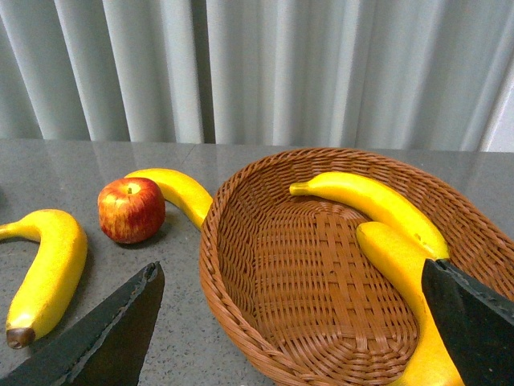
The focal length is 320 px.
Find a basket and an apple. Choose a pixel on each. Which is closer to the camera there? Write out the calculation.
Basket: at (295, 295), depth ≈ 28.1 cm
Apple: at (131, 203), depth ≈ 33.2 cm
Comparison: 28.1 < 33.2
Closer to the camera: basket
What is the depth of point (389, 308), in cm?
26.8
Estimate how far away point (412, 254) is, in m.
0.27
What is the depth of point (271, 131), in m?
0.65
